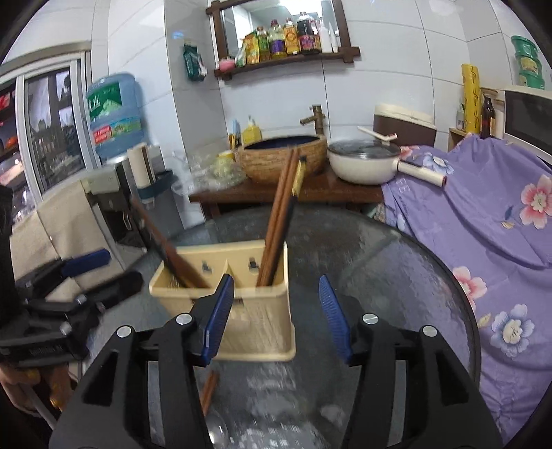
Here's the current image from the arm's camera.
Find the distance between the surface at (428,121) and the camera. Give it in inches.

Roughly 26.5 in

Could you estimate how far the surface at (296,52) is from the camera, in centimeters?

Roughly 77.1 cm

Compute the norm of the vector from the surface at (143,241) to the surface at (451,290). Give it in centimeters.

Roughly 110.3 cm

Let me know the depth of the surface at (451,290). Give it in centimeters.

Roughly 27.8 cm

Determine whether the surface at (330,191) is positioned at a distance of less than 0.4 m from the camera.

No

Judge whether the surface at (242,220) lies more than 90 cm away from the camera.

No

